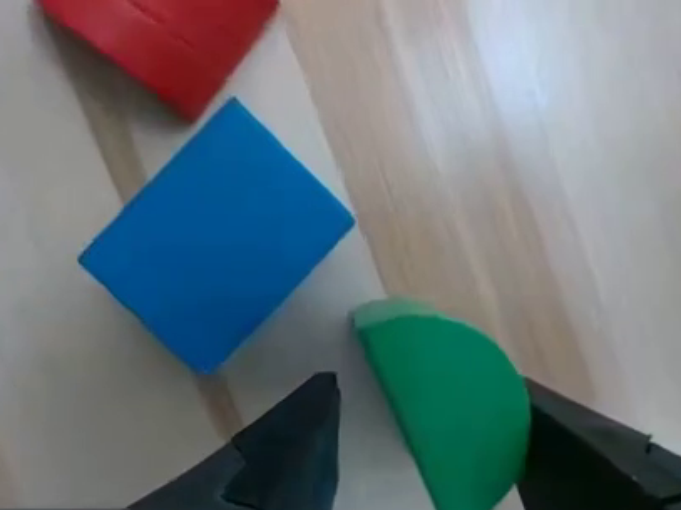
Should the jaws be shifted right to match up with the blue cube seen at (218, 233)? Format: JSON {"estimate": false}
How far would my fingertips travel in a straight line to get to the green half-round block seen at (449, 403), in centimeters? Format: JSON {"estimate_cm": 2.4}
